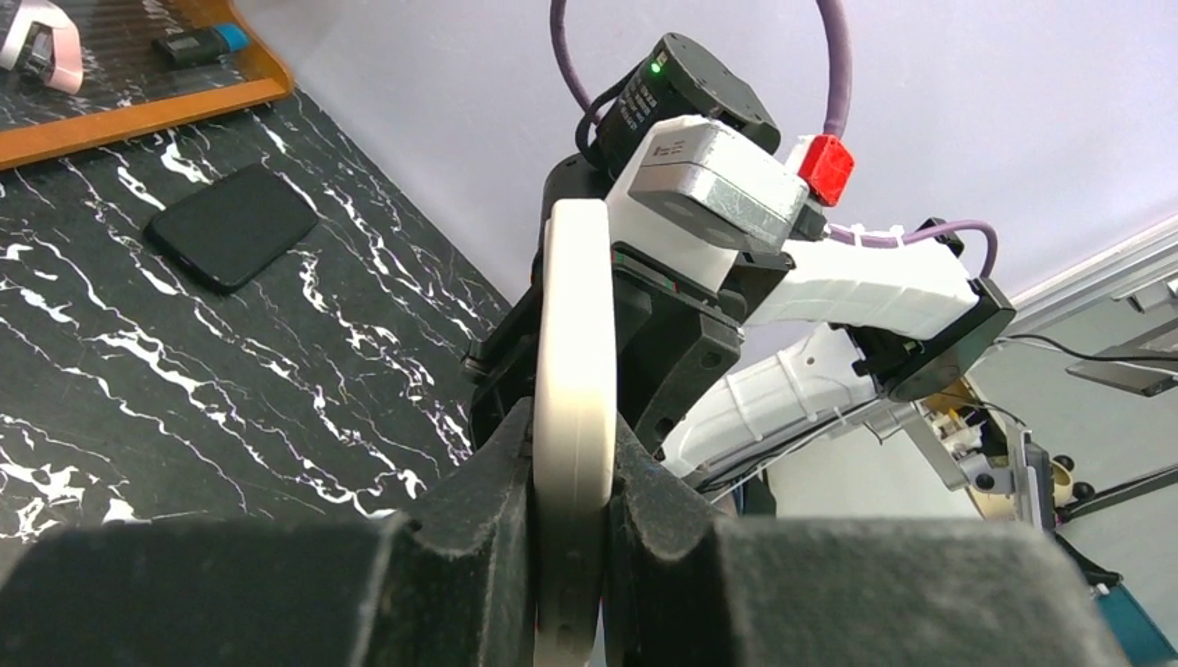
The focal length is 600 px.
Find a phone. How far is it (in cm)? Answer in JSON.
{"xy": [227, 229], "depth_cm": 48.6}
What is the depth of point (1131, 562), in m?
2.206
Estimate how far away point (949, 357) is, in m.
0.445
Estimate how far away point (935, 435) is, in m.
0.834
